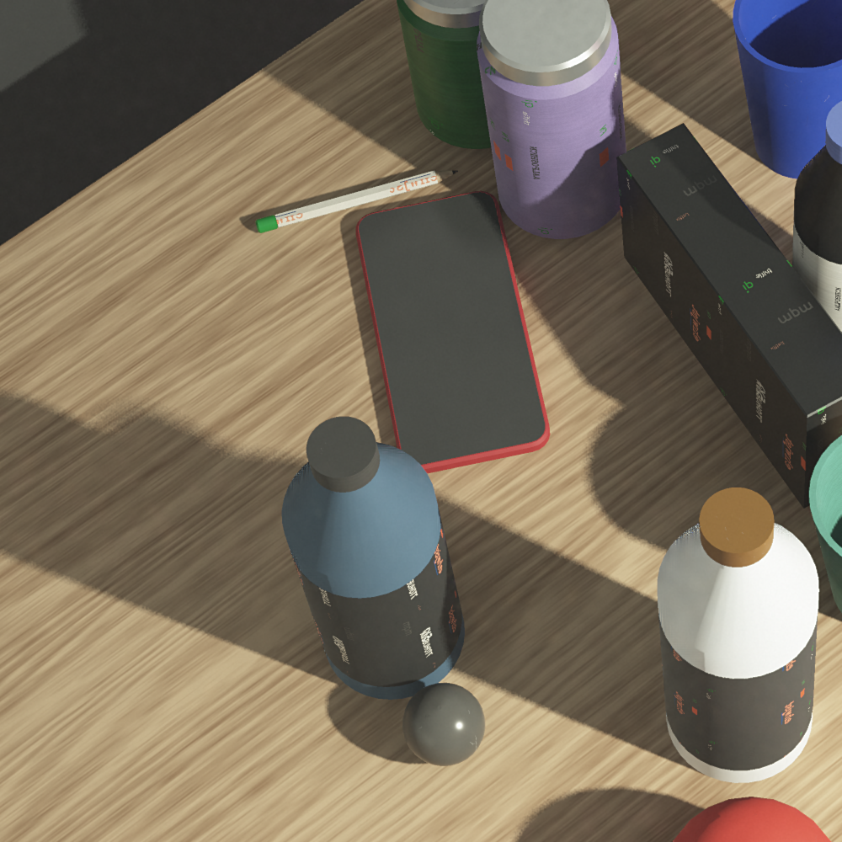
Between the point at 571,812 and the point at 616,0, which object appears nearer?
the point at 571,812

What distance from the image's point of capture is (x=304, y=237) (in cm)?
137.5

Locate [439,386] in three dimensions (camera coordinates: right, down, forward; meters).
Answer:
(0.010, -0.018, 1.311)

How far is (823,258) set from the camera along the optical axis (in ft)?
3.953

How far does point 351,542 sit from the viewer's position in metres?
1.114

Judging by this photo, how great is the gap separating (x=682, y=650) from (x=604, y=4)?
335 mm

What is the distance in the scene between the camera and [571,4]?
1.247m

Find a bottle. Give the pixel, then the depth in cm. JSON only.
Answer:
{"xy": [373, 562], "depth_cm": 112.0}

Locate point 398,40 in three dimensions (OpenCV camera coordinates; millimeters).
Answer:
(-12, -211, 1434)

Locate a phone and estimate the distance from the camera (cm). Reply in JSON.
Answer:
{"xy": [451, 332], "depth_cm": 132.6}

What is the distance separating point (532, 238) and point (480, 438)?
12.7cm

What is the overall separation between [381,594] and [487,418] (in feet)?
0.604

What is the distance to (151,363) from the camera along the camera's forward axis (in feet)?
4.418

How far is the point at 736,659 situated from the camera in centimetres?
107.7

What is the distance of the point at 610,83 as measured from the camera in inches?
49.65

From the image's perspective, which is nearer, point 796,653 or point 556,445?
point 796,653

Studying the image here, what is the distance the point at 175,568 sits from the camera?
4.215ft

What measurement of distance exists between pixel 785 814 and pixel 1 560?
0.423 m

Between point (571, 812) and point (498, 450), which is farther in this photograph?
point (498, 450)
